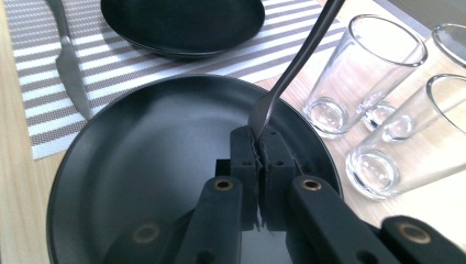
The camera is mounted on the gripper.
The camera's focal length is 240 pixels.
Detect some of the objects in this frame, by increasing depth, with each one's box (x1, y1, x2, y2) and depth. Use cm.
- clear glass cup: [346, 75, 466, 199], 15.8 cm
- clear glass cup: [303, 14, 428, 138], 16.9 cm
- large black plate: [47, 76, 341, 264], 20.5 cm
- clear glass cup: [363, 23, 466, 131], 22.0 cm
- metal butter knife: [46, 0, 92, 120], 26.3 cm
- striped placemat: [4, 0, 345, 158], 27.1 cm
- large black plate: [101, 0, 265, 57], 31.1 cm

